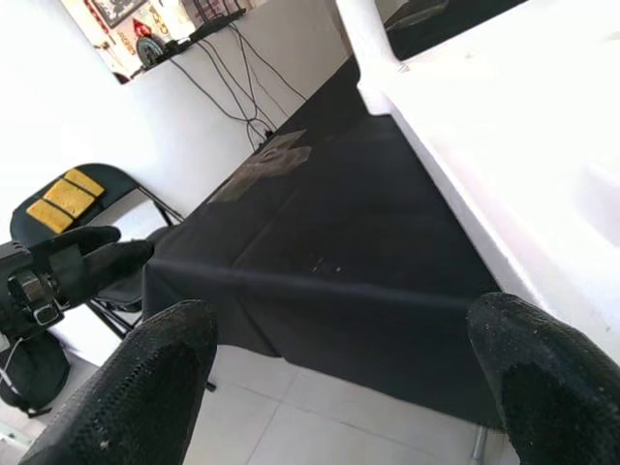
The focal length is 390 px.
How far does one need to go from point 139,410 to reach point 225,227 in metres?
0.368

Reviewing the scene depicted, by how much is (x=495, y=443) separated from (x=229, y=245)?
27.75 inches

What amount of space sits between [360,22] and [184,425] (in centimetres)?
43.8

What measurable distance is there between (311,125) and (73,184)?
1091mm

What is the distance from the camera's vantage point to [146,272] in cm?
44.0

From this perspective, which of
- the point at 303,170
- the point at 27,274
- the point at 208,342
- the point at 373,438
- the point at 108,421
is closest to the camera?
the point at 108,421

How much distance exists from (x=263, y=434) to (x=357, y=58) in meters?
0.880

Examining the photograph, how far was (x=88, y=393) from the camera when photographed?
0.062 m

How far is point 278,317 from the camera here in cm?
33.8

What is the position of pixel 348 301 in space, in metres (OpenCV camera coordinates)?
(0.026, 0.052, 0.276)

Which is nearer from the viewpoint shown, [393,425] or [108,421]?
[108,421]

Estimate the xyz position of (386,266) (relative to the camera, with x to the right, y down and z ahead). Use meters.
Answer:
(0.051, 0.026, 0.266)

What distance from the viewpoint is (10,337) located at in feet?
0.879

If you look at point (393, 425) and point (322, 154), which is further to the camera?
point (393, 425)

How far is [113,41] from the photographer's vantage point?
1308mm

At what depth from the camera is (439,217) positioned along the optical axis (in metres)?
0.279

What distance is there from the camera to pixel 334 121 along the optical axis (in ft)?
1.725

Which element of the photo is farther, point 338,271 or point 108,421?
point 338,271

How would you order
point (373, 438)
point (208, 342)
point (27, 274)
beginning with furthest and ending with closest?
1. point (373, 438)
2. point (27, 274)
3. point (208, 342)

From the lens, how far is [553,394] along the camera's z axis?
0.068 metres

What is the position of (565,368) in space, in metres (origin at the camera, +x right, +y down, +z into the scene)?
(0.044, 0.024, 0.068)

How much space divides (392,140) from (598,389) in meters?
0.361

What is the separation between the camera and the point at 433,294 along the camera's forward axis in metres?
0.232
